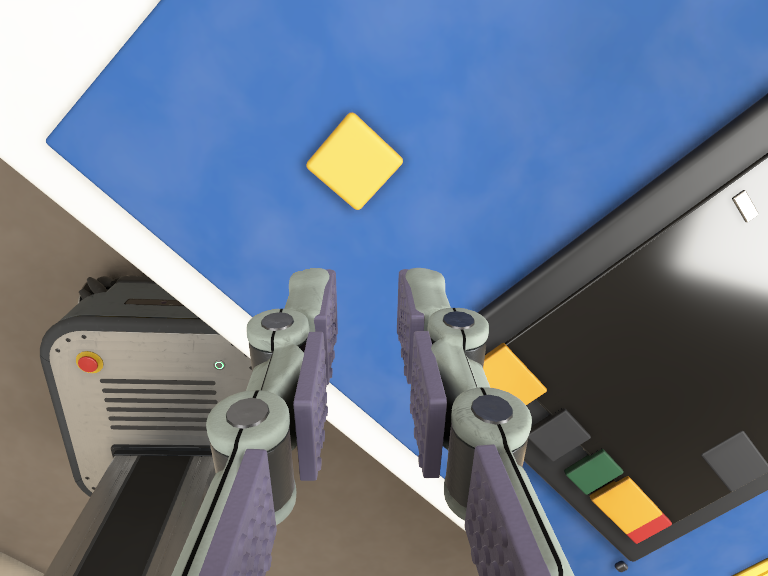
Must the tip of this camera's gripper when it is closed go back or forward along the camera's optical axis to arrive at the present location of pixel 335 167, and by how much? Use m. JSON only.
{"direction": "forward", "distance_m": 0.139}

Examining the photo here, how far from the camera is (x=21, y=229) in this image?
41.41 inches

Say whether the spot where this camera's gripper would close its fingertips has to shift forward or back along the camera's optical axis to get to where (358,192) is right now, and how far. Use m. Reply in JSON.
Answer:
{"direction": "forward", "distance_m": 0.146}

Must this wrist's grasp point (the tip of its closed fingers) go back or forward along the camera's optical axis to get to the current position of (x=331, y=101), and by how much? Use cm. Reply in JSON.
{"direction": "forward", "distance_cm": 13.0}

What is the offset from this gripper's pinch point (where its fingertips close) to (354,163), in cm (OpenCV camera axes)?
(-1.2, -8.1, 13.9)

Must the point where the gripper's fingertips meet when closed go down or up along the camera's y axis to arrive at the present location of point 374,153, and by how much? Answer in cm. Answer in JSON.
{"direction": "up", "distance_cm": 8.7}

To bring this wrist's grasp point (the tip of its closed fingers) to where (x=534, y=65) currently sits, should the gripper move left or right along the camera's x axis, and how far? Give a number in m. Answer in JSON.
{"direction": "right", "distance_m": 0.084}

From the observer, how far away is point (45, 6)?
0.25 m

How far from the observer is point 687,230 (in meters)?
0.30

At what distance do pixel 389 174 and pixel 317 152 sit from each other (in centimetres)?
4.1

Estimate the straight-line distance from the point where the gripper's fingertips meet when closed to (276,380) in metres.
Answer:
0.04

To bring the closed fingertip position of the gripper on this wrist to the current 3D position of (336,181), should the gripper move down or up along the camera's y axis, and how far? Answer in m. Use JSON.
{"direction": "up", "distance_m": 0.072}

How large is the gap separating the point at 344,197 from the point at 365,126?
0.04 meters

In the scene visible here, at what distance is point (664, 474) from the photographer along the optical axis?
38.4 centimetres

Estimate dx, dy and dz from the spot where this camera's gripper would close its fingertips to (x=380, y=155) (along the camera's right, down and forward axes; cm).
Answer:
(0.3, -8.6, 13.7)

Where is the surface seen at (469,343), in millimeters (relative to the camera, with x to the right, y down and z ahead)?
(20, 13, 118)

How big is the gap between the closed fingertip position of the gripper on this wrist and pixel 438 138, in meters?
0.17

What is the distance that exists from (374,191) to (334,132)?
0.04 m

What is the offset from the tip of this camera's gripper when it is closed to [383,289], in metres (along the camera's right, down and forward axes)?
(0.004, -0.012, 0.180)

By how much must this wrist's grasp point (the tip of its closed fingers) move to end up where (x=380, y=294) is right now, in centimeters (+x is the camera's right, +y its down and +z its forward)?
(0.2, -0.8, 18.1)
